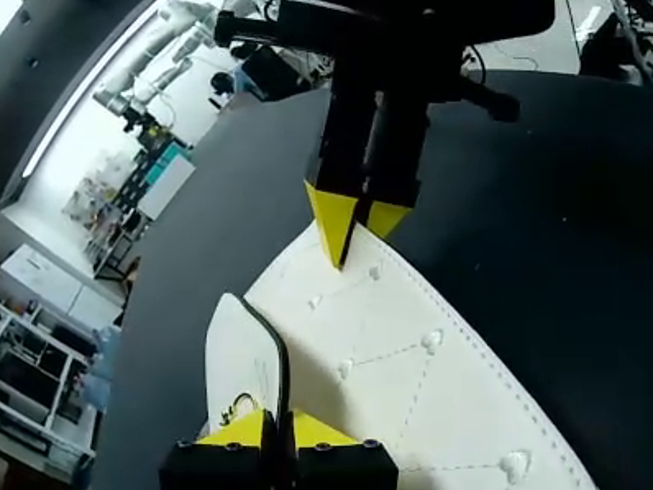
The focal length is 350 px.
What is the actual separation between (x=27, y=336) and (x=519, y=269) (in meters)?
4.68

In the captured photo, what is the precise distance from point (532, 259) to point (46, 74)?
6.26m

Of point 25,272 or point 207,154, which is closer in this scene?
point 207,154

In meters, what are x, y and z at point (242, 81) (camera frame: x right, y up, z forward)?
(-1.027, 2.194, 4.132)

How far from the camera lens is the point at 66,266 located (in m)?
4.22

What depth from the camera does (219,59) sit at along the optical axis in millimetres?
4731

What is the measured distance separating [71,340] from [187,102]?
396.4cm

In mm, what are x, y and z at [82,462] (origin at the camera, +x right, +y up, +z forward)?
(-2339, -2093, 2261)

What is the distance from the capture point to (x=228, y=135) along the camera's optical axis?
4.389 ft

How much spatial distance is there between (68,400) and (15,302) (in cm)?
163.1

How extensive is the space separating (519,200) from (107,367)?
3655 mm

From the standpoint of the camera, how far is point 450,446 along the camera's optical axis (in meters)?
0.09

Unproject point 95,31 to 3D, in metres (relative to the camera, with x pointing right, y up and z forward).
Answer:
(-3.339, 3.523, 3.769)

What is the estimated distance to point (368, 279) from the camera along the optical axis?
0.487 ft

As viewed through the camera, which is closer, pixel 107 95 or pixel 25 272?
pixel 107 95

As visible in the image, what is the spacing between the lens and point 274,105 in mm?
973

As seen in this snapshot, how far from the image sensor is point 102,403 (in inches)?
96.08

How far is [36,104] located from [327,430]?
20.534 feet

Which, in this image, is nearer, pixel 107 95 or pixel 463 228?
pixel 463 228

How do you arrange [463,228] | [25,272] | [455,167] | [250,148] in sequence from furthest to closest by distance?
[25,272] > [250,148] > [455,167] > [463,228]

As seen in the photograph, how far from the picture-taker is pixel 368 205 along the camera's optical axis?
161mm

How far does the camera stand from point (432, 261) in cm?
20.1

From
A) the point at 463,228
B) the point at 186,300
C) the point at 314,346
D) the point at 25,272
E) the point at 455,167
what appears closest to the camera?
the point at 314,346
